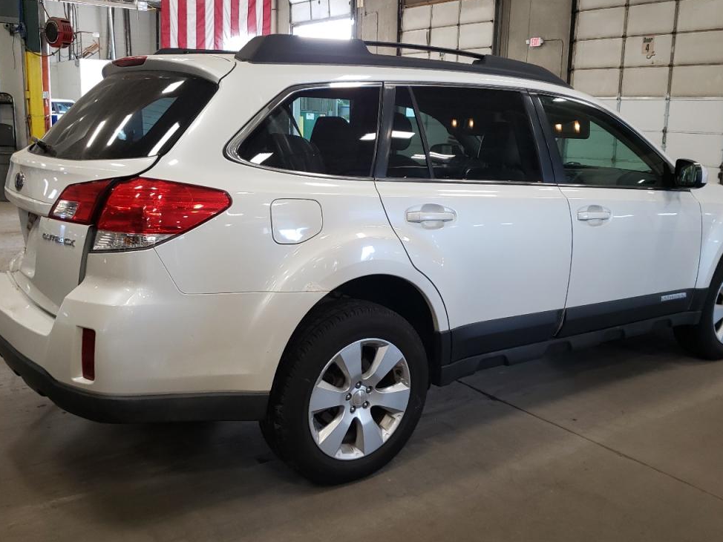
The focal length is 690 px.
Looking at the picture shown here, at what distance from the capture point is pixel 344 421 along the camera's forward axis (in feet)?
8.84

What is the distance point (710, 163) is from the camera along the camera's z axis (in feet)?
41.2

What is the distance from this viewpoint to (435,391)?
3.85 m

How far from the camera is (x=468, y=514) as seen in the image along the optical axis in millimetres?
2602

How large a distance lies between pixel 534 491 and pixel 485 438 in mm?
497

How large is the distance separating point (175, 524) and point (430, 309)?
4.18 ft

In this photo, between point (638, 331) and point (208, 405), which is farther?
point (638, 331)

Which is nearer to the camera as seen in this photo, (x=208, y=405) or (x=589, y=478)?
(x=208, y=405)

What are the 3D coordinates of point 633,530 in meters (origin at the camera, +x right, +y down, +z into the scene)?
(0.99, 0.95, 2.52)

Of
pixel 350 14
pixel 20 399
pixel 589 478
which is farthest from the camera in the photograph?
pixel 350 14

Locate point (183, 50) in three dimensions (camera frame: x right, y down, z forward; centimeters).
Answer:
(-81, -101, 311)

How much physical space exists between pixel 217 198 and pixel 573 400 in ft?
7.73

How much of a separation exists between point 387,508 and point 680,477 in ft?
4.18

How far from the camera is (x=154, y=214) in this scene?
2.23 m

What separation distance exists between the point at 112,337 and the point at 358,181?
42.2 inches

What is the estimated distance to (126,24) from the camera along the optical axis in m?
28.8

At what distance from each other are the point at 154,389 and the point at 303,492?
78 cm

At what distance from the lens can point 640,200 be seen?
3.62 m

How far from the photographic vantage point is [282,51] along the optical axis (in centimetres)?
268

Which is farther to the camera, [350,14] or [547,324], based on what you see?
[350,14]

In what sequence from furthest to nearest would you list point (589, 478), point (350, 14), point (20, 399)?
point (350, 14)
point (20, 399)
point (589, 478)

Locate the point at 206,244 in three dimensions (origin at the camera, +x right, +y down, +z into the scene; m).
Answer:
(-0.51, -0.09, 2.29)

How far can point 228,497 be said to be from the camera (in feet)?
8.81
